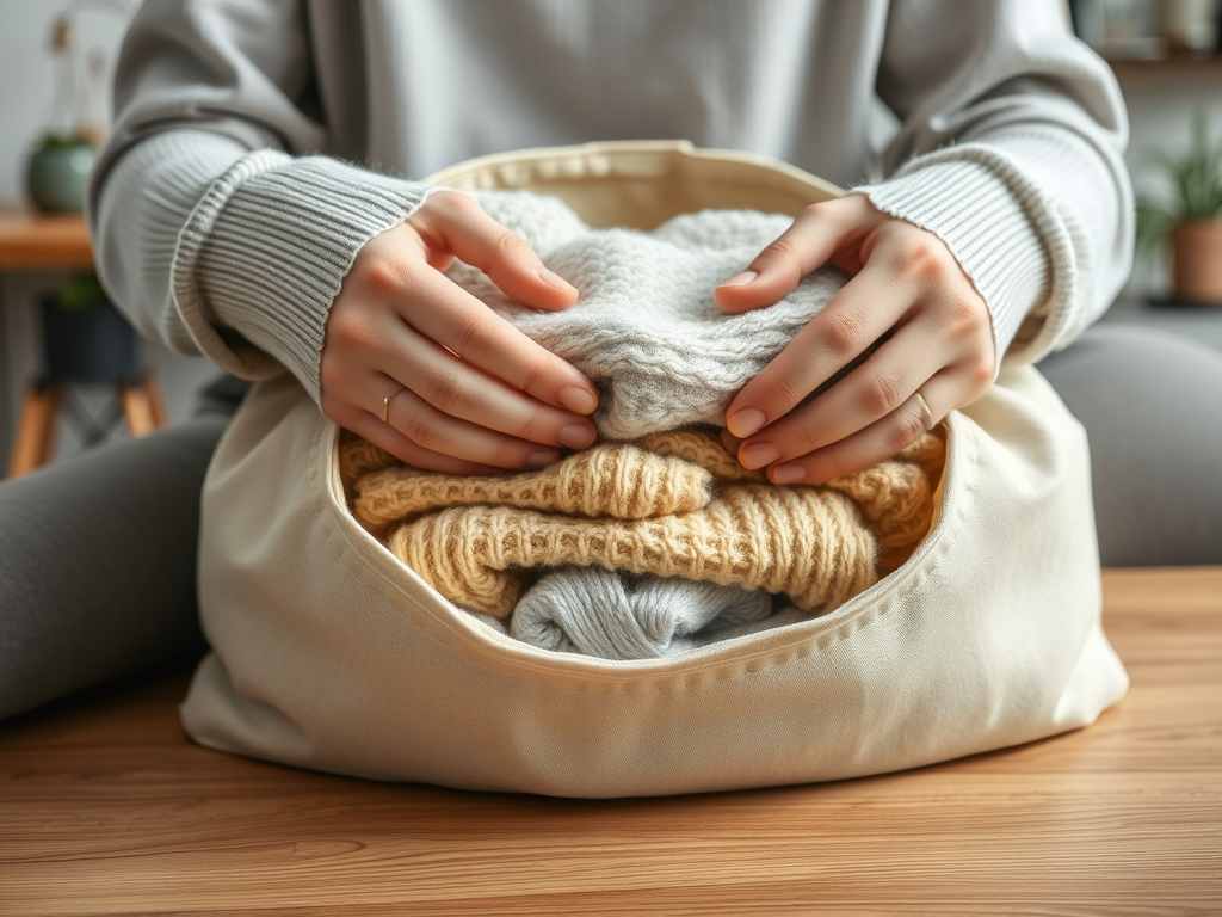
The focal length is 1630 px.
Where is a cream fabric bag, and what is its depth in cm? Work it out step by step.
Pixel: (666, 715)
Edge pixels: (204, 605), (1099, 591)
Size in the image = √((1099 − 204)² + (605 − 591)²) = 895 px
Actual size ≈ 44.0 cm
Distance = focal length × actual size ÷ size in the image = 1630 × 44.0 ÷ 895 = 80.1 cm
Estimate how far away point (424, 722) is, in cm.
78.4
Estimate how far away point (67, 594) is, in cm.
93.3
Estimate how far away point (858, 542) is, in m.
0.787
